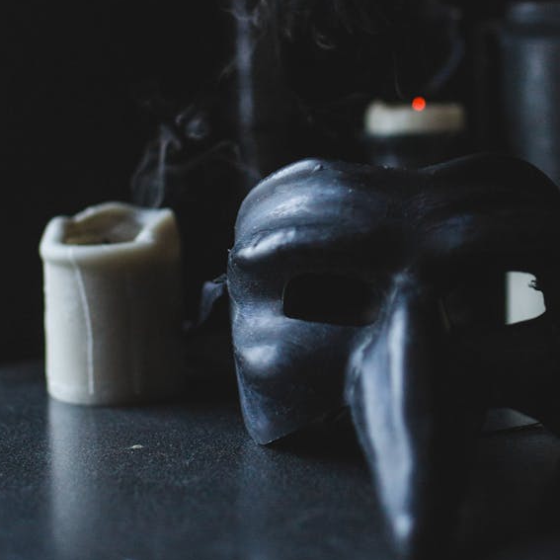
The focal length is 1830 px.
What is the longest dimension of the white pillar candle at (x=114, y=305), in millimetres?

The estimated length of the white pillar candle at (x=114, y=305) is 107 millimetres.

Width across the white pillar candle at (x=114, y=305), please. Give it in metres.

The estimated width of the white pillar candle at (x=114, y=305) is 0.072 metres.

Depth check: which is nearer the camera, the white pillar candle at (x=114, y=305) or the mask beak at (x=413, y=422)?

When the white pillar candle at (x=114, y=305) and the mask beak at (x=413, y=422) are compared by distance to the camera, the closer is the mask beak.

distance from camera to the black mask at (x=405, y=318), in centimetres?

The camera is separated from the black mask at (x=405, y=318) by 84.3 centimetres.

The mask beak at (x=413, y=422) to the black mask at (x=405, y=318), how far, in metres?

Measured point to point, the mask beak at (x=413, y=422) and the black mask at (x=405, y=318) are 0.054 metres apart.

